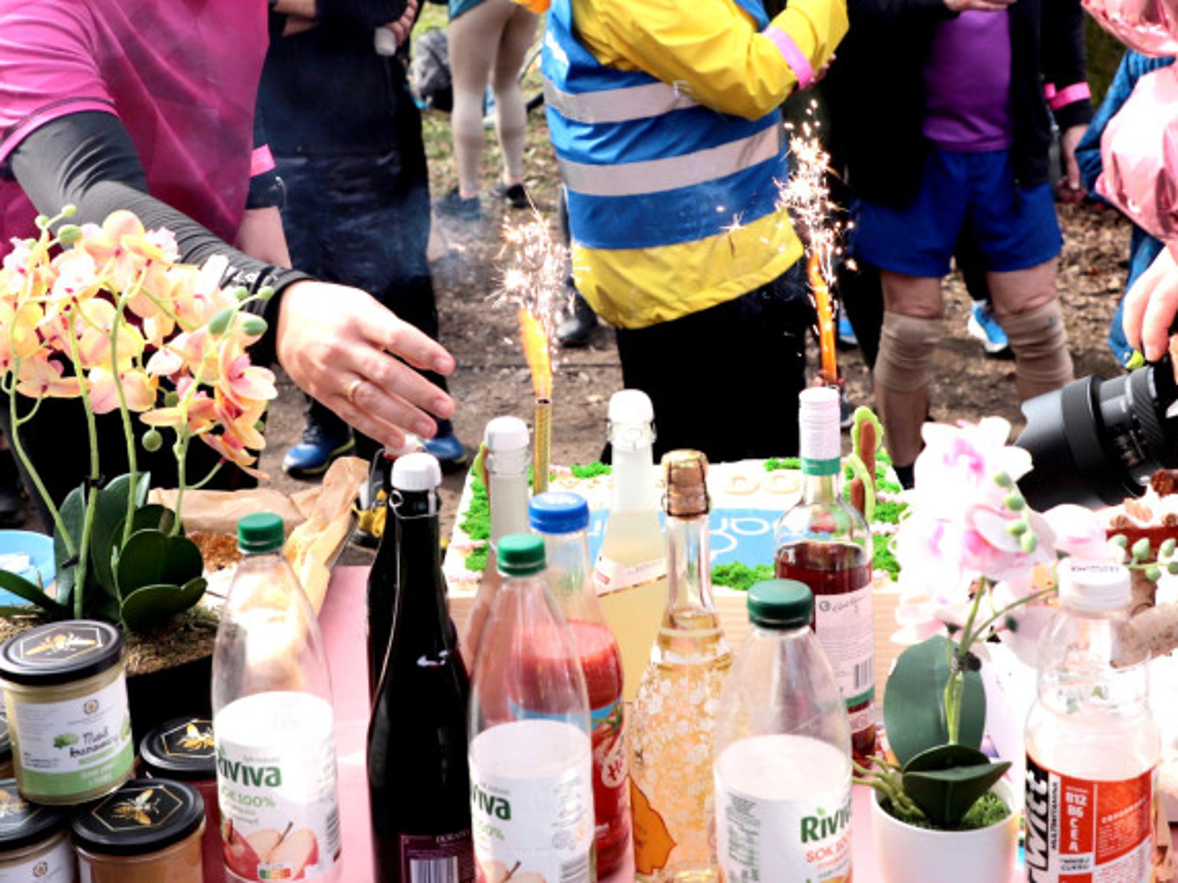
Longest visible extent of the glass bottle with cork seen at (837, 567)?

27cm

Is the glass bottle with cork seen at (837, 567)'s width under 3cm?

no

What is the maximum extent of the clear juice bottle seen at (592, 657)?

25cm

From where this photo was taken, how far away is the glass bottle with cork seen at (837, 567)?

155cm

